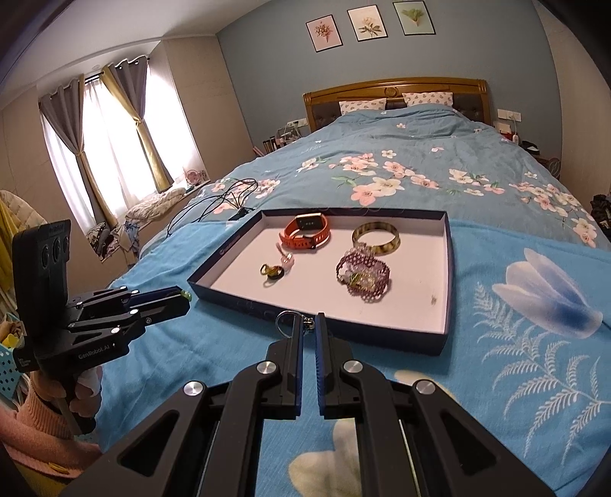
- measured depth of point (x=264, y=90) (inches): 85
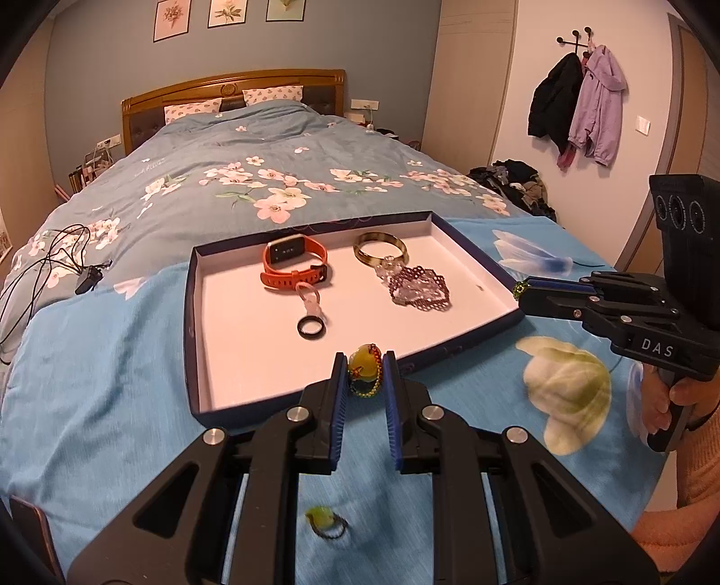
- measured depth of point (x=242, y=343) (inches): 8
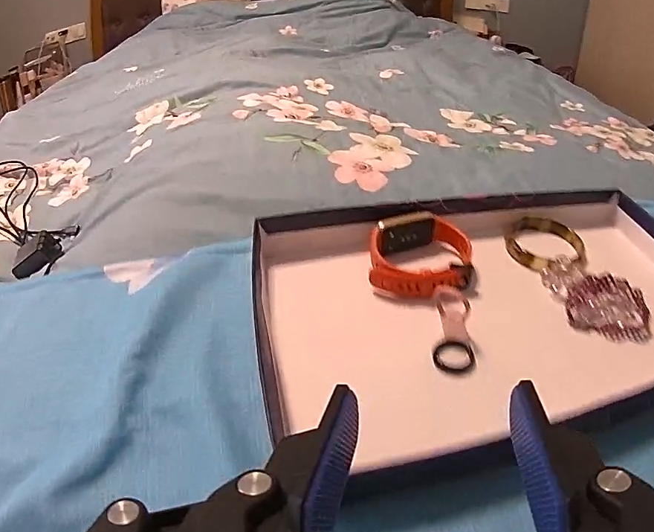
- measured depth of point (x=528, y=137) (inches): 30
